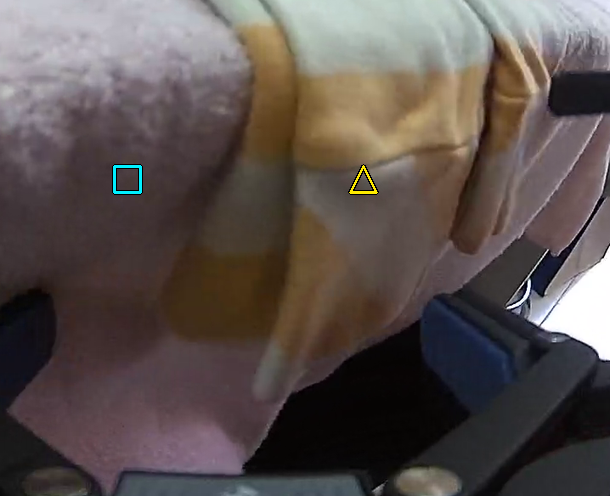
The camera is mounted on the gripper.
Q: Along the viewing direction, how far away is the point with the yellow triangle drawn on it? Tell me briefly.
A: Roughly 121 mm.
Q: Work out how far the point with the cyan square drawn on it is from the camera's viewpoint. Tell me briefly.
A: Looks like 95 mm.
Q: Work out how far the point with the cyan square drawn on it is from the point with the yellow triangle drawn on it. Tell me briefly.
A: Approximately 47 mm.
